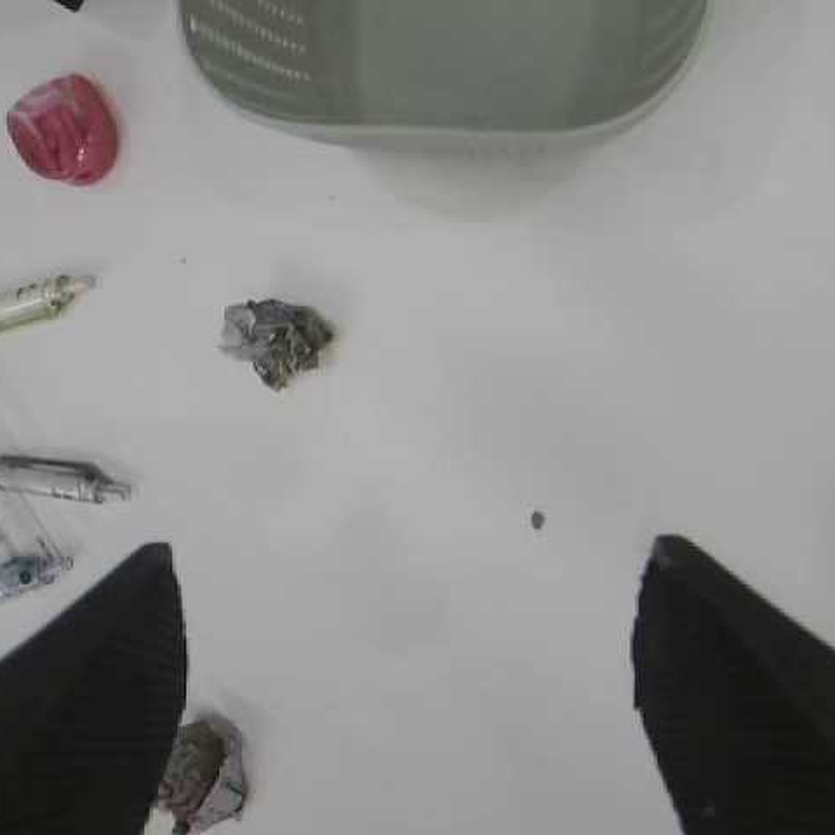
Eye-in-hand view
Is 40 cm more than the distance from the fingertips to the grey pen at <35, 477>? (Y/N)
Y
